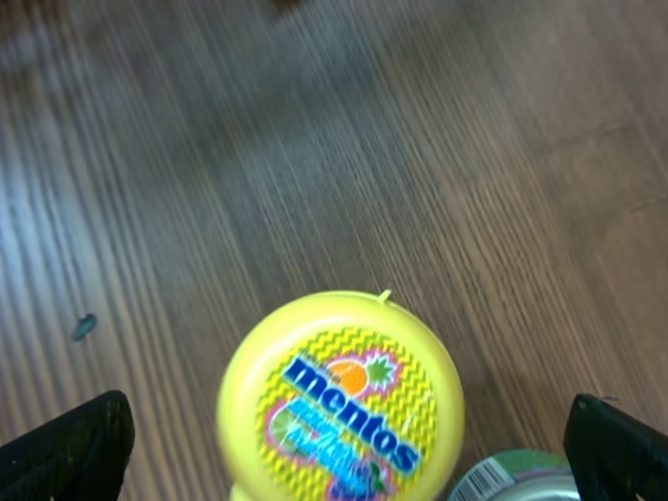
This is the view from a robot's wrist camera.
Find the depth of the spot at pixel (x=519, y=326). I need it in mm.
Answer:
189 mm
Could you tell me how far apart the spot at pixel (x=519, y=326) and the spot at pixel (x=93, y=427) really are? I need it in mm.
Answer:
162 mm
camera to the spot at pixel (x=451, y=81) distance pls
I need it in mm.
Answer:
203 mm
